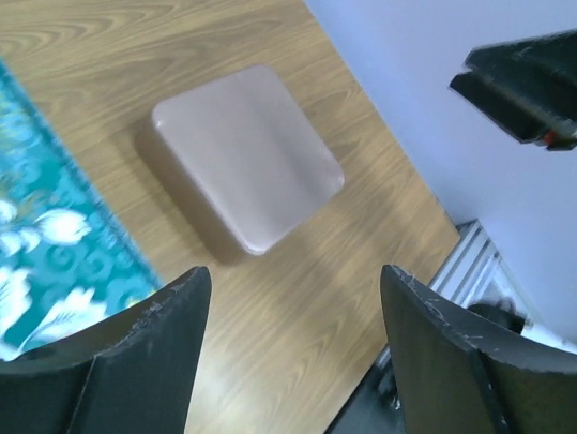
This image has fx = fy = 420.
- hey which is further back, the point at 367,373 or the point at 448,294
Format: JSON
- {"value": "point at 448,294"}
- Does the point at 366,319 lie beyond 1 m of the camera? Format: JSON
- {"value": false}
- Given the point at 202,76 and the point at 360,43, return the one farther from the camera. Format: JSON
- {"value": "point at 360,43"}
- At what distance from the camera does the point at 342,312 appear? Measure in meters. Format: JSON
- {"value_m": 0.535}
